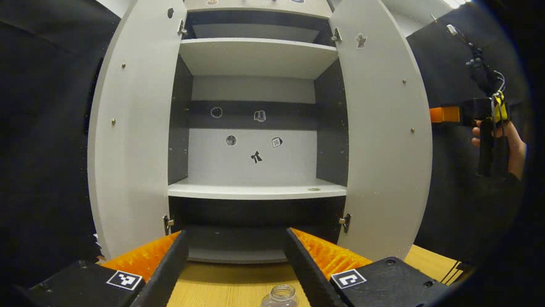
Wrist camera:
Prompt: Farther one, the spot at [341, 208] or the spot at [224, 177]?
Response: the spot at [224, 177]

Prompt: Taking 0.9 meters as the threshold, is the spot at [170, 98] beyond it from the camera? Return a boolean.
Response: false

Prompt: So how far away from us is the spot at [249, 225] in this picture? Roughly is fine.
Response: 0.70 meters

